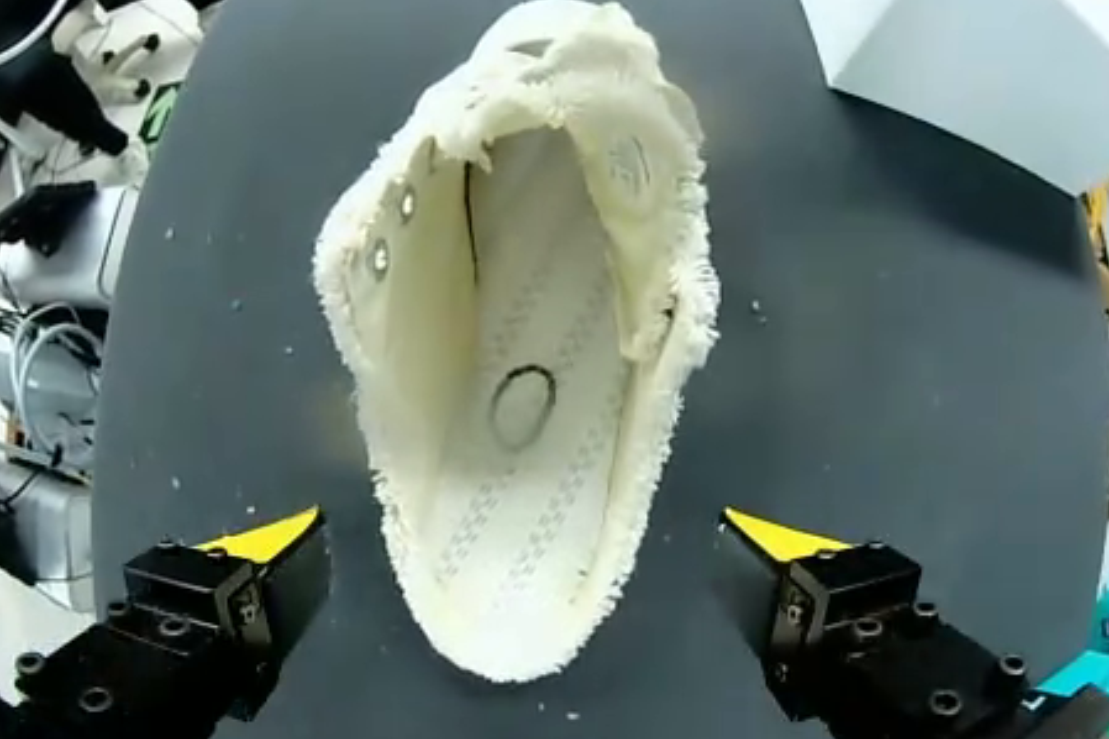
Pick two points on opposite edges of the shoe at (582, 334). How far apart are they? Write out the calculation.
True span ≈ 8.5 cm
Edges: (342, 359), (715, 321)
Span in the image = √((715 - 342)² + (359 - 321)²) = 375 px
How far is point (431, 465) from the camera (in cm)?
17.0
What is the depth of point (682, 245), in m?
0.11
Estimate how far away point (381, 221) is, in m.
0.12
